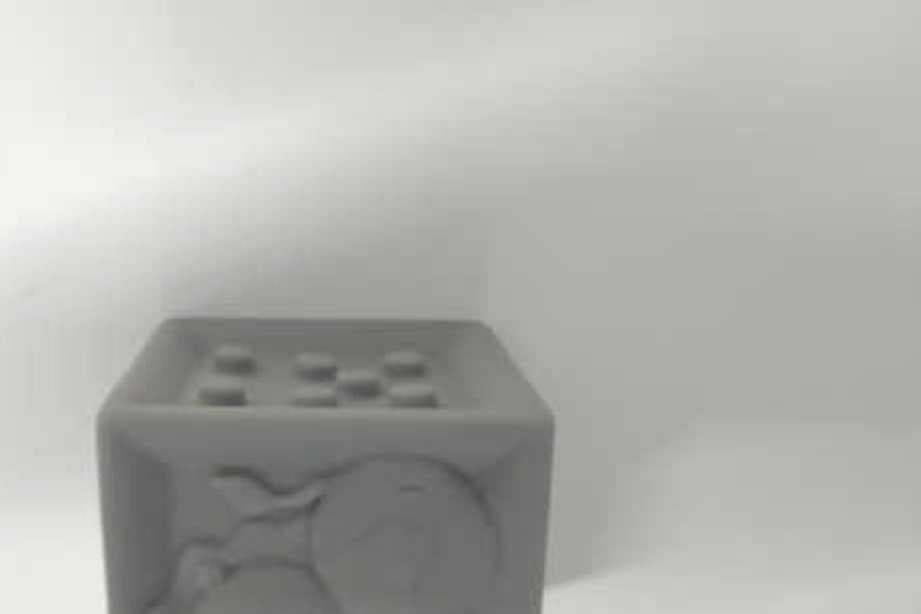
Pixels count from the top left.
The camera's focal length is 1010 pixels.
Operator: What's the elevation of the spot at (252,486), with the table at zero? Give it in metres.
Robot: 0.051 metres
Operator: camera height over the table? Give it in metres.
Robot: 0.166 metres
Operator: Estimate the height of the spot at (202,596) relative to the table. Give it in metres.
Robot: 0.052 metres
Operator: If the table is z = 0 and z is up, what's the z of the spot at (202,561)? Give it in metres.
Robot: 0.052 metres
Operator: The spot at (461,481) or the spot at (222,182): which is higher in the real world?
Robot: the spot at (461,481)
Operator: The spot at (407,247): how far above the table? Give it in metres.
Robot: 0.000 metres
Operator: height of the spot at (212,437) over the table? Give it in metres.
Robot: 0.052 metres
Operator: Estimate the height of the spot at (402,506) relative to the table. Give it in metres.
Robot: 0.052 metres
